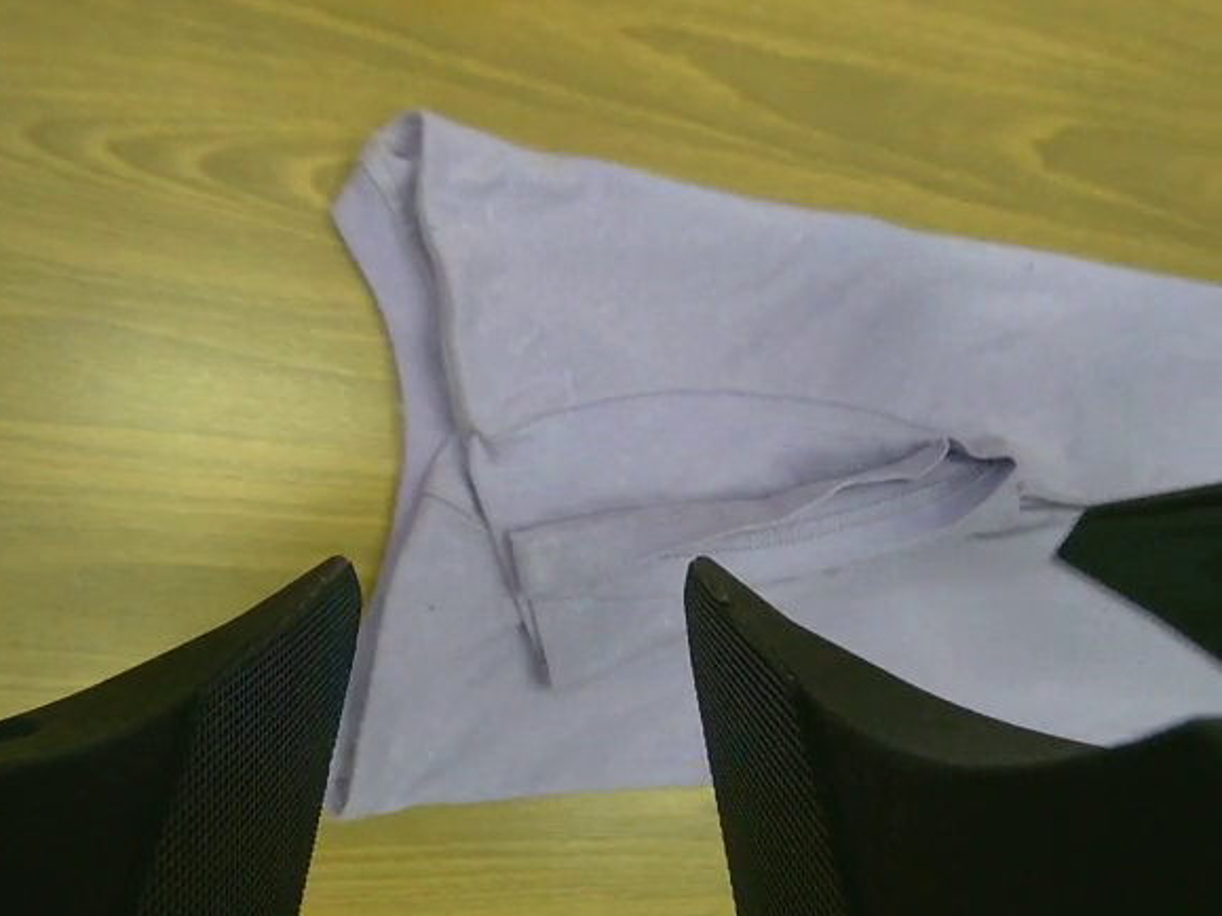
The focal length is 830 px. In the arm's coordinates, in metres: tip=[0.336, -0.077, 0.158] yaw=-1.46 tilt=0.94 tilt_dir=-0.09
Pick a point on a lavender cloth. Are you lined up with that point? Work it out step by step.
Lavender cloth: pixel (868, 412)
Spot straight below the gripper: (428, 544)
Gap right in the image ≈ 0.168 m
Gap up in the image ≈ 0.049 m
Image right, in the arm's axes = (cos(yaw), sin(yaw)) = (cos(-1.46), sin(-1.46)) = (0.111, -0.994)
Image up, in the arm's axes = (-sin(yaw), cos(yaw)) = (0.994, 0.111)
Move = gap right × image right + gap up × image up = 0.168 × (0.111, -0.994) + 0.049 × (0.994, 0.111) = (0.067, -0.162) m
Goal = tip + move = (0.336, -0.077) + (0.067, -0.162) = (0.403, -0.239) m
Length of the move = √(0.067² + (-0.162)²) = 0.175 m
Lined up (within 0.02 m)? 0.175 ≥ 0.02, so no
